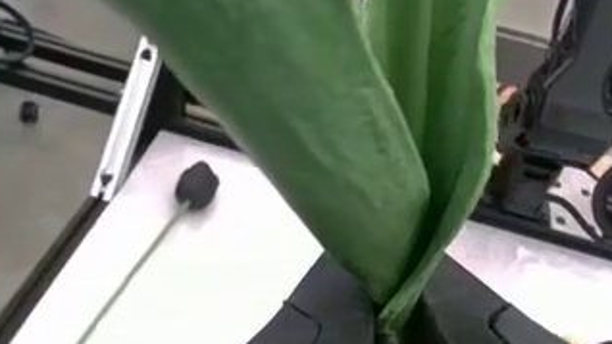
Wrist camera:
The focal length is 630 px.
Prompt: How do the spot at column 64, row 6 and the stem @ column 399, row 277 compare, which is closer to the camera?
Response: The stem @ column 399, row 277 is closest.

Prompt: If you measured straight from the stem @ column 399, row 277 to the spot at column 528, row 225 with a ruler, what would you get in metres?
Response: It's about 0.559 m.

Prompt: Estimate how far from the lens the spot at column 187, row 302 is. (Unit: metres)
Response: Maybe 0.492 m.

